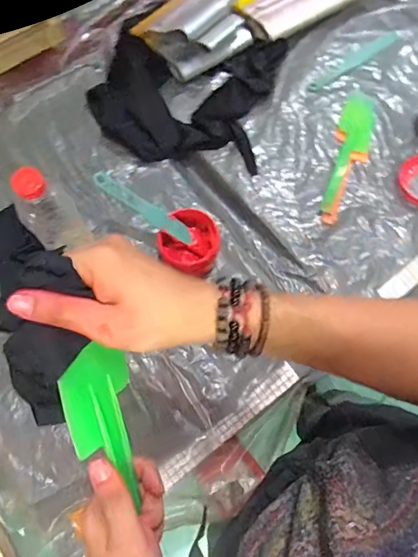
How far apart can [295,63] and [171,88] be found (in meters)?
0.229

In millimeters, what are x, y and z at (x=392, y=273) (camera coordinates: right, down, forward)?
(283, -7, 692)

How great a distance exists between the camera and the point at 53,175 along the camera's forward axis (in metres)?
0.733

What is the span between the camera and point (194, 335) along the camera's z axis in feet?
0.993

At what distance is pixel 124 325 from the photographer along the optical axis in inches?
11.30

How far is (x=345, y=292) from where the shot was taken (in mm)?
677

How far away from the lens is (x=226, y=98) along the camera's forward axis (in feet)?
2.617

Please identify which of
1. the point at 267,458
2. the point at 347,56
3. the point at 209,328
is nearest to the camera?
the point at 209,328

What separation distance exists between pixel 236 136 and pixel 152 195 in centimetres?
17.4

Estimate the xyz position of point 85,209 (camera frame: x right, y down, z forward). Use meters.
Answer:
(-0.199, -0.111, 0.719)

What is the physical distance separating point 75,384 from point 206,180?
0.507 m

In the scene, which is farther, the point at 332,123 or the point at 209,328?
the point at 332,123

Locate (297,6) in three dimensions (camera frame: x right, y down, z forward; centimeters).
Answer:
(16.1, -49.6, 81.5)

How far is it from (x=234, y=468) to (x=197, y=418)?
0.085m

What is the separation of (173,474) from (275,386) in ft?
0.593

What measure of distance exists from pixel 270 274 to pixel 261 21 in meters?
0.453

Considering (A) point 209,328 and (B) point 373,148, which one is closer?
(A) point 209,328

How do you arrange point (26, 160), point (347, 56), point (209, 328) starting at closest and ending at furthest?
point (209, 328) < point (26, 160) < point (347, 56)

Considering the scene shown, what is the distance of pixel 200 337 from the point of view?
0.305 meters

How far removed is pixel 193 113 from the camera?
2.572ft

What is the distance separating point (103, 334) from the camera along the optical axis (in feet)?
0.938

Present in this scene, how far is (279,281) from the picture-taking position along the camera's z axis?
2.273 feet

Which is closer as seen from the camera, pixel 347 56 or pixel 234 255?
pixel 234 255
